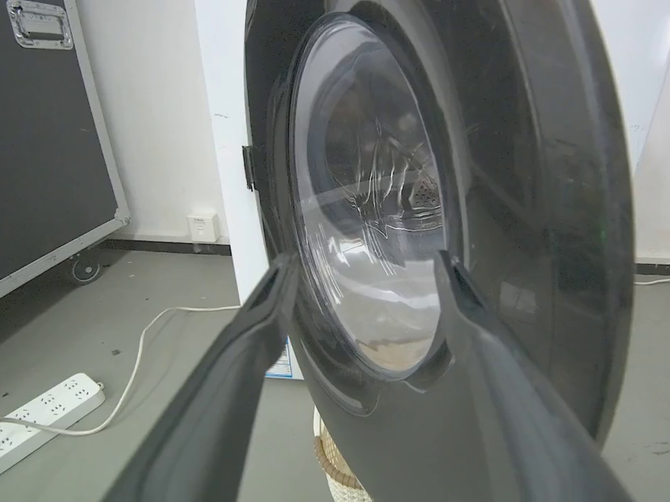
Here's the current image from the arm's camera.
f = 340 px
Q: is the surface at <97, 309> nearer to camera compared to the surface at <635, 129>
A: No.
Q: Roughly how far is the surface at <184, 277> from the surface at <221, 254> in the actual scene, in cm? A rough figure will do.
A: 16
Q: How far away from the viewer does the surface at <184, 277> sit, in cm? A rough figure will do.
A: 117
